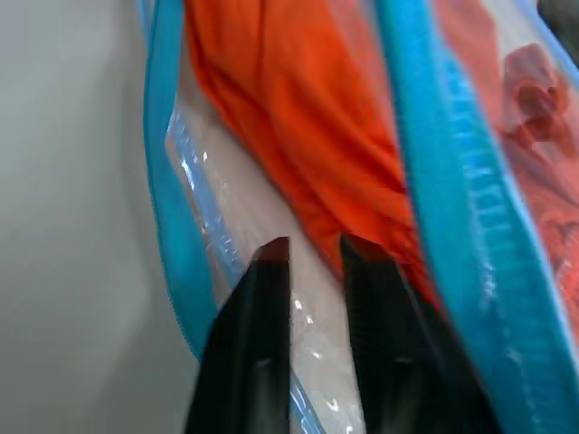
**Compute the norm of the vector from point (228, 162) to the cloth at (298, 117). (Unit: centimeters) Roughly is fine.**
3 cm

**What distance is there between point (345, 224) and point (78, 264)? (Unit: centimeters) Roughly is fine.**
10 cm

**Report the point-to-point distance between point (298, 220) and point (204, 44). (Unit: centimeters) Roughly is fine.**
8 cm

